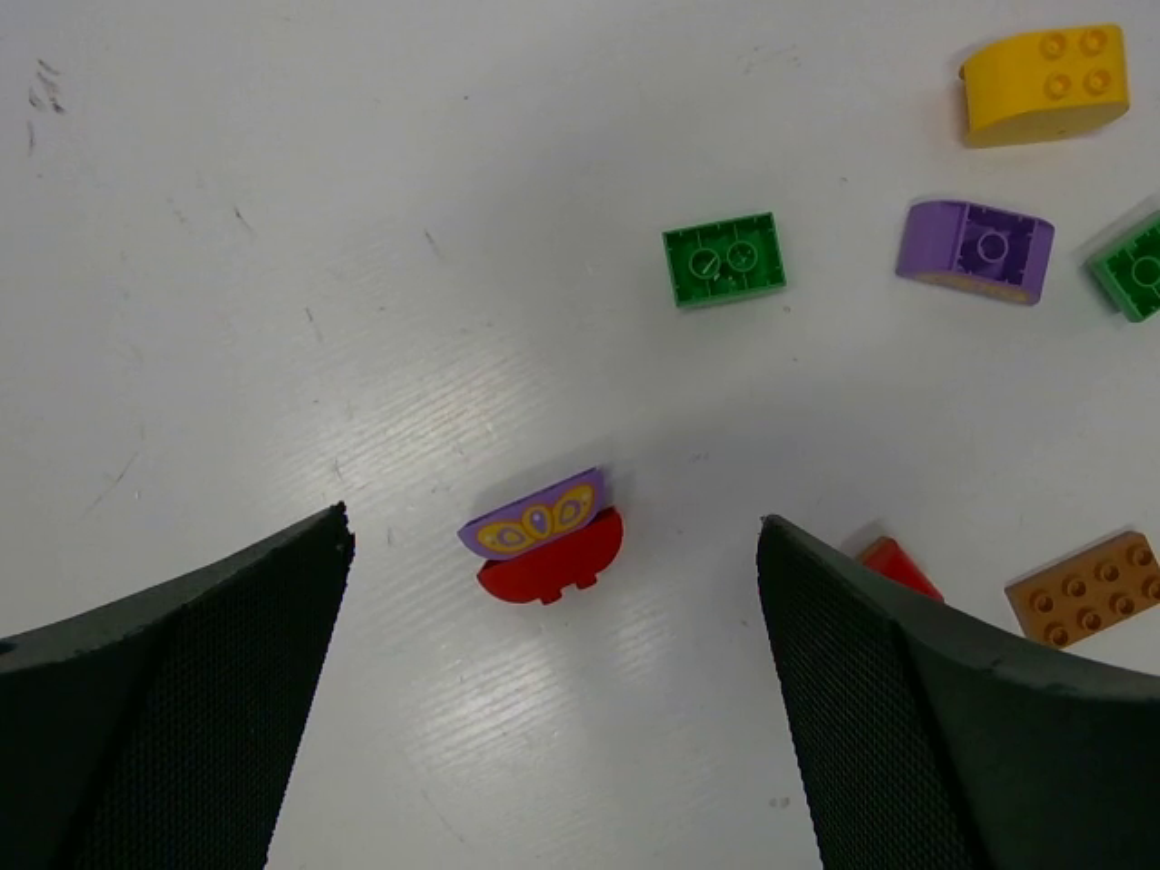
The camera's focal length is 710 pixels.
Operator: To bring the purple brick at pixel (965, 245) to the middle of the view, should the image content be dragged right or left?
Robot: Left
Operator: Scanning this image right to left, as in Arabic, would you reach the purple brick at pixel (965, 245) after or before the centre?
Robot: Before
Operator: Sweeping your gaze down the frame from its upper edge, which would you notice first, the purple brick at pixel (965, 245) or the yellow brick at pixel (1041, 86)?
Robot: The yellow brick
Operator: If one sentence says the yellow brick at pixel (1041, 86) is not left of centre and another says the yellow brick at pixel (1041, 86) is not right of centre, which sentence is wrong, the first or the second?
Robot: The second
